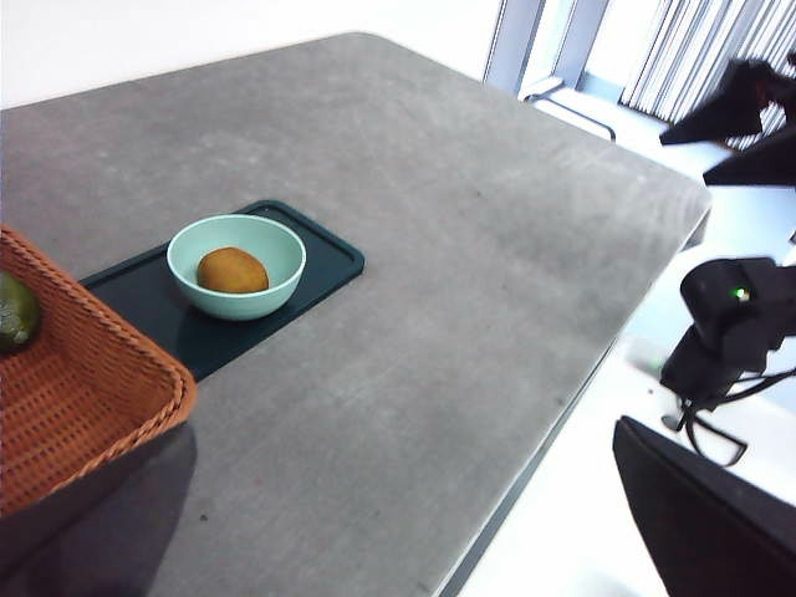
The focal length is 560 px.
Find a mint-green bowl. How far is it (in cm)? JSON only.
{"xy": [261, 236], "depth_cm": 57.0}
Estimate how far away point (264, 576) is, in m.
0.371
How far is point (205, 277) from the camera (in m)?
0.518
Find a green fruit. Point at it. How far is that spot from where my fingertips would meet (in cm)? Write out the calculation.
Where the fingertips would meet: at (412, 434), depth ≈ 12.3 cm
Green fruit: at (20, 314), depth ≈ 43.1 cm
Forward = object depth − fingertip depth = 43.1 − 12.3 = 30.8 cm
Right of the fingertips ≈ -29.5 cm
Down from the fingertips ≈ -1.8 cm
Straight-line distance = √(forward² + right² + down²) = √(30.8² + (-29.5)² + (-1.8)²) = 42.7 cm
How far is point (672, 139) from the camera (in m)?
0.450
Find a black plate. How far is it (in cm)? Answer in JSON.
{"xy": [139, 289], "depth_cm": 54.1}
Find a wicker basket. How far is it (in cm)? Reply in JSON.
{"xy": [92, 391], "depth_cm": 44.2}
